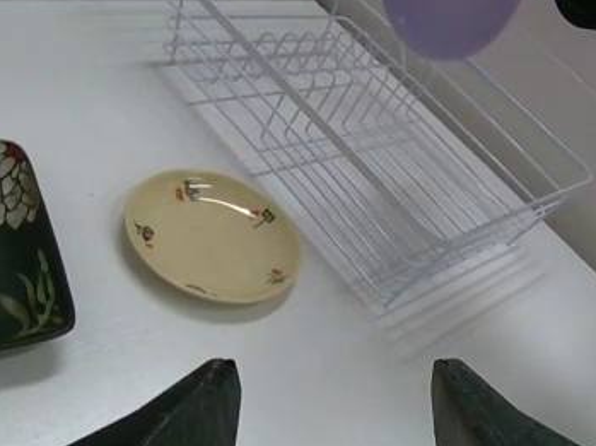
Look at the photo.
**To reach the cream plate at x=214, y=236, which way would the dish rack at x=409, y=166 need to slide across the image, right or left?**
Left.

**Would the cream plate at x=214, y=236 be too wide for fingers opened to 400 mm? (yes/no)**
No.

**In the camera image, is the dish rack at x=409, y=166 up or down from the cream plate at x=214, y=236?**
Up.

